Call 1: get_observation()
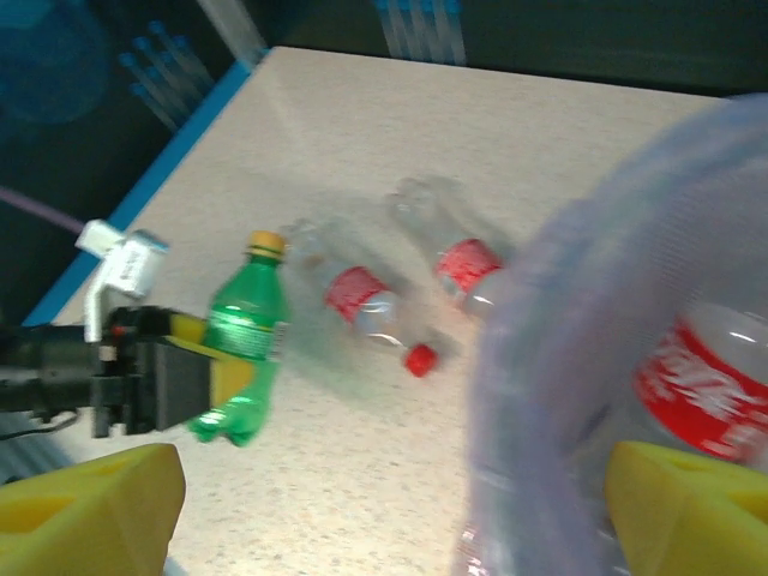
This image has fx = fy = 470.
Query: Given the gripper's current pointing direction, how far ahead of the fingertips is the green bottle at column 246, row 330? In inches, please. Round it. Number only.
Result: 9
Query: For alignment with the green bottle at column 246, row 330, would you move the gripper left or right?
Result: left
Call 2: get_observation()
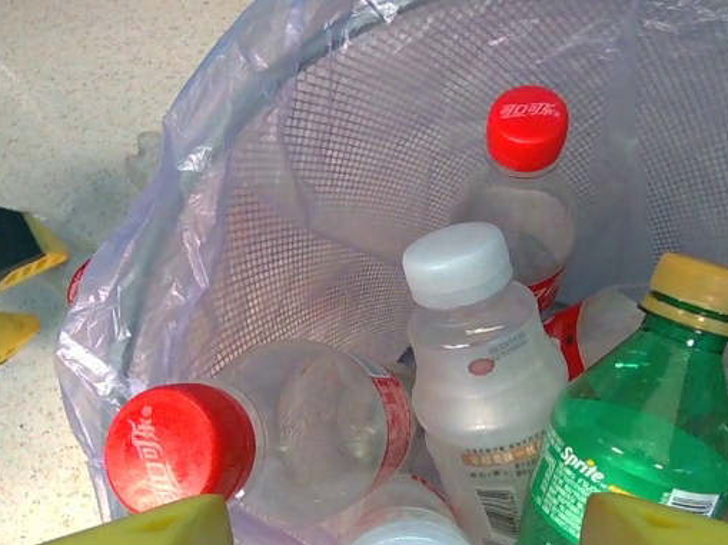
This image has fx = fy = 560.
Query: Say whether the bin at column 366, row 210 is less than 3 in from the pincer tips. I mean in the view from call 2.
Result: Nope.
